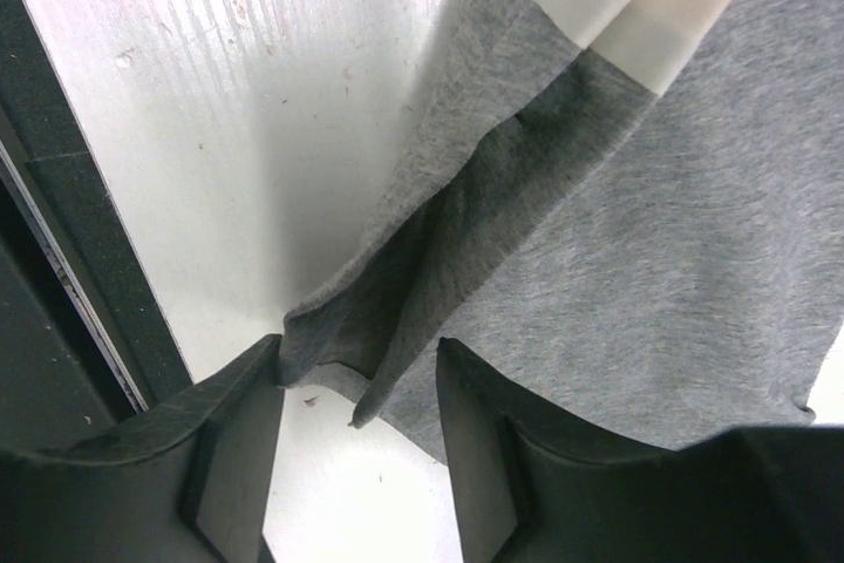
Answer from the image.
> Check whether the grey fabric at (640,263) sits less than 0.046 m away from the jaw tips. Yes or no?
no
